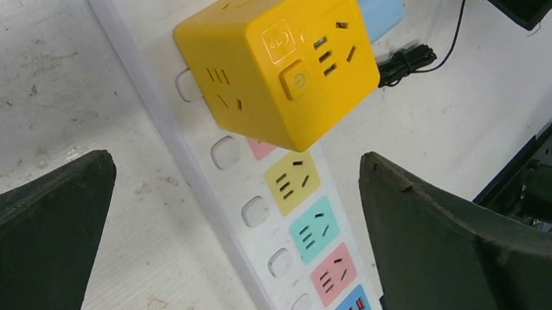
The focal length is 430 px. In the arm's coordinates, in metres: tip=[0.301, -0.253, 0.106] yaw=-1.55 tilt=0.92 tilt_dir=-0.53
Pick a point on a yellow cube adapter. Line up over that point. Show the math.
Yellow cube adapter: at (274, 46)
Where the gripper would land: (137, 119)
Gap right in the picture ≈ 0.021 m
Gap up in the picture ≈ 0.040 m
Picture right, in the arm's axes = (cos(yaw), sin(yaw)) = (cos(-1.55), sin(-1.55)) = (0.021, -1.000)
Picture up, in the arm's axes = (-sin(yaw), cos(yaw)) = (1.000, 0.021)
Move = gap right × picture right + gap up × picture up = 0.021 × (0.021, -1.000) + 0.040 × (1.000, 0.021) = (0.040, -0.020) m
Goal = tip + move = (0.301, -0.253) + (0.040, -0.020) = (0.341, -0.273) m
Distance to move = √(0.040² + (-0.020)²) = 0.045 m
Lined up to begin with (within 0.02 m)? 0.045 ≥ 0.02, so no
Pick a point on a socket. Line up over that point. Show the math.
Socket: at (314, 229)
Where the gripper would land: (137, 119)
Gap right in the picture ≈ 0.101 m
Gap up in the picture ≈ -0.075 m
Picture right, in the arm's axes = (cos(yaw), sin(yaw)) = (cos(-1.55), sin(-1.55)) = (0.021, -1.000)
Picture up, in the arm's axes = (-sin(yaw), cos(yaw)) = (1.000, 0.021)
Move = gap right × picture right + gap up × picture up = 0.101 × (0.021, -1.000) + (-0.075) × (1.000, 0.021) = (-0.073, -0.103) m
Goal = tip + move = (0.301, -0.253) + (-0.073, -0.103) = (0.228, -0.356) m
Distance to move = √((-0.073)² + (-0.103)²) = 0.126 m
Lined up to begin with (within 0.02 m)? 0.126 ≥ 0.02, so no
